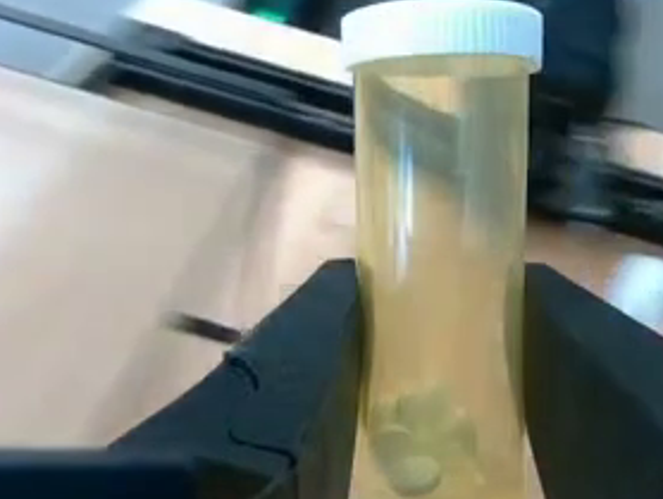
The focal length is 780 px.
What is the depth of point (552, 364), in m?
0.086
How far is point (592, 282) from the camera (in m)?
0.578
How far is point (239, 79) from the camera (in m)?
0.684
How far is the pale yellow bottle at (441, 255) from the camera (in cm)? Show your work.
Physical size ~ 2.1 cm
Edge pixels: (356, 255), (523, 255)
Size in pixels = 523 - 356 = 167 px
Depth = focal length * physical size / size in pixels = 780 * 2.1 / 167 = 9.8 cm
